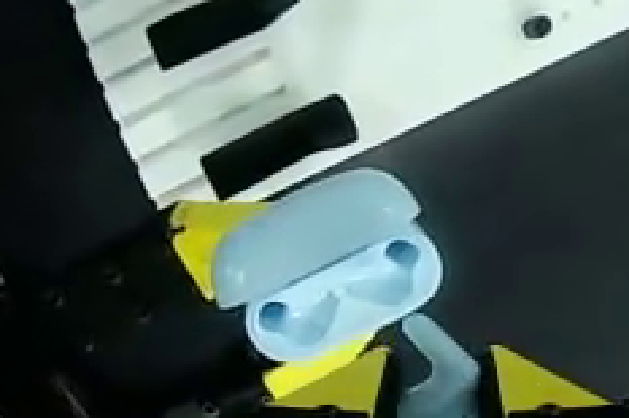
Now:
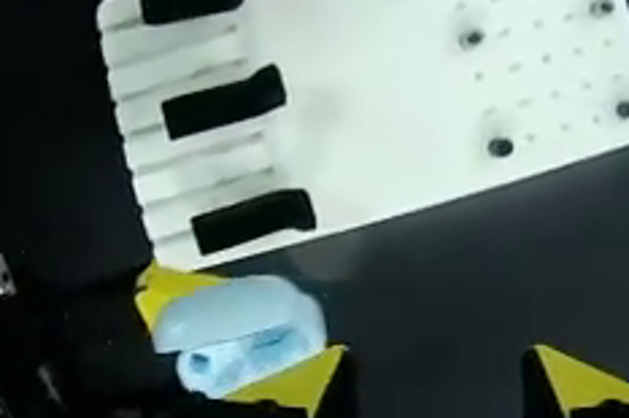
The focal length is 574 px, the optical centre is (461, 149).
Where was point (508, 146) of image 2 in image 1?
[545, 25]
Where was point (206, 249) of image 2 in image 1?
[224, 193]
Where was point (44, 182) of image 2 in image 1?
[17, 160]
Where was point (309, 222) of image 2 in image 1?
[347, 134]
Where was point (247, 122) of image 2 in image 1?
[249, 38]
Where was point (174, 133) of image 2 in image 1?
[165, 63]
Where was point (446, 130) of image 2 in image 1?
[475, 15]
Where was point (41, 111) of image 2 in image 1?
[3, 78]
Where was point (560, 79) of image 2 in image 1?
out of view
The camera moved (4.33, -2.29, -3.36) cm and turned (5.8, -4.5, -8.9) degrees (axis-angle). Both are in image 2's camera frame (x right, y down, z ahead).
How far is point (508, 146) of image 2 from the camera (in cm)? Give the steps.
Match in image 1: (545, 25)
Lens distortion: small
With the camera's turn undone = (545, 25) rotated by (-5.8, 4.5, 8.9) degrees = (604, 101)
Shift in x = 604 - 508 = 96 px
Pixels from centre = 604 - 461 = 143 px
Depth = (focal length × move right - pixels from centre × move ahead) / shift = (574 × 4.33 - 143 × (-3.36)) / 96 = (2485.42 - (-480.48)) / 96 = 2965.9 / 96 = 30.9 cm
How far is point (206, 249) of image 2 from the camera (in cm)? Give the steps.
Match in image 1: (224, 193)
Lens distortion: too large to triangulate
Depth ≈ 25.8 cm
